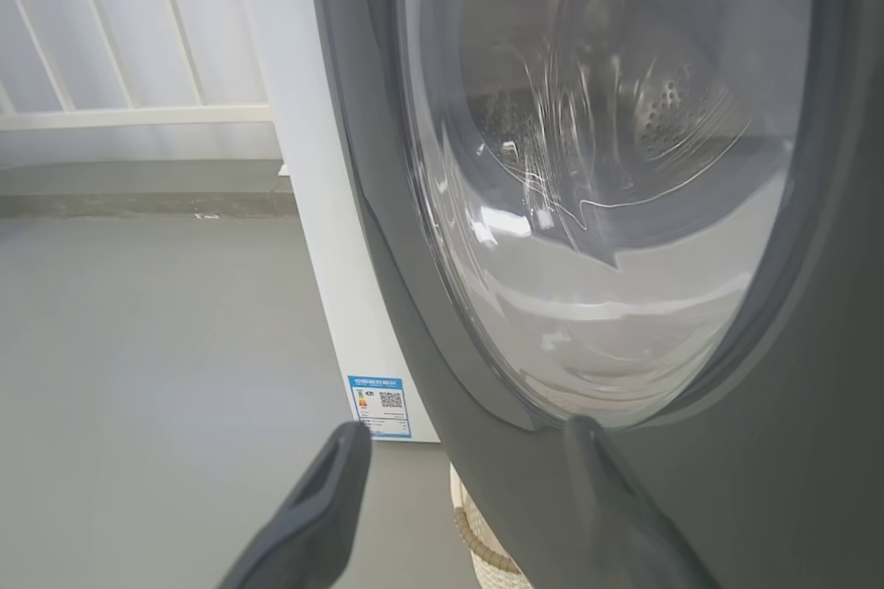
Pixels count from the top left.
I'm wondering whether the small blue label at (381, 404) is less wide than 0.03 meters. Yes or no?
no
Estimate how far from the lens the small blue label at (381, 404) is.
roughly 60.7 centimeters
